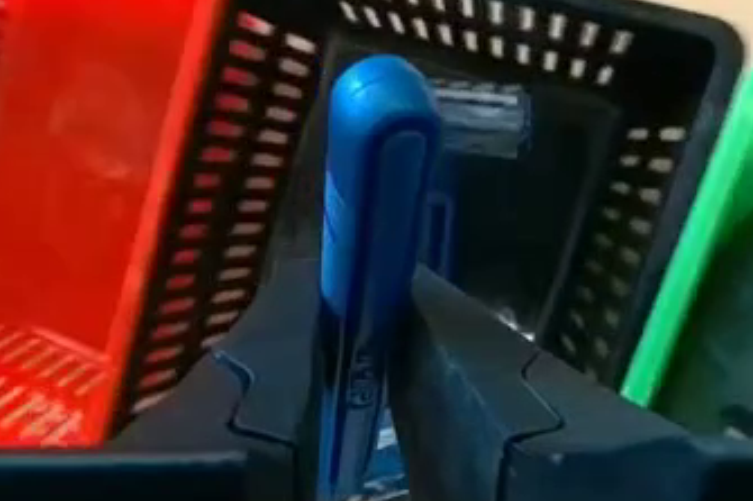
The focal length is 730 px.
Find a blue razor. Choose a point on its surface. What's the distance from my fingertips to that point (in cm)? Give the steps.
Where the fingertips would meet: at (369, 301), depth: about 10.9 cm
Blue razor: at (383, 124), depth: about 6.9 cm
Ahead = object depth - fingertip depth = 6.9 - 10.9 = -4.0 cm
Right of the fingertips: about -0.3 cm
Down from the fingertips: about -2.3 cm
Distance = sqrt(ahead^2 + right^2 + down^2) = sqrt((-4.0)^2 + (-0.3)^2 + (-2.3)^2) = 4.6 cm
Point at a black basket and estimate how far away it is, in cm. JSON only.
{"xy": [619, 66], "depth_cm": 16.8}
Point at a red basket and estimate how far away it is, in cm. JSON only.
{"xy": [3, 131], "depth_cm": 25.3}
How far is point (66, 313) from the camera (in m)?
0.25
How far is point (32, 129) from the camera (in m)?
0.25
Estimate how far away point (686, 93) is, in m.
0.15
